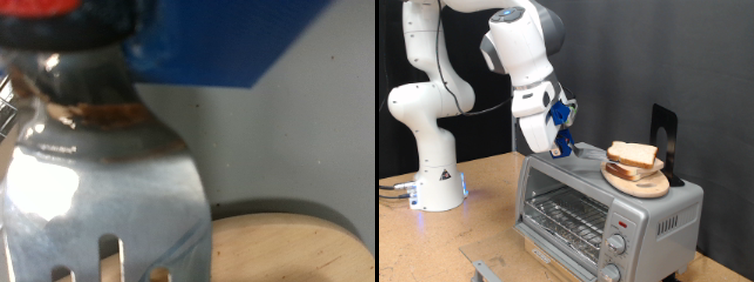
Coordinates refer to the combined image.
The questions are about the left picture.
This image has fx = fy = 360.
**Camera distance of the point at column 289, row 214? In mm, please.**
136 mm

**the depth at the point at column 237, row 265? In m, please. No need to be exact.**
0.13 m

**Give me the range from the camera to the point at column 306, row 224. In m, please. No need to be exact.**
0.13 m

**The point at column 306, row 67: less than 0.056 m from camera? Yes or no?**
no

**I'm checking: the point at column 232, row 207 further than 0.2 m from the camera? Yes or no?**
no

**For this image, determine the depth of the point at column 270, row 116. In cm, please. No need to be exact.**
13 cm

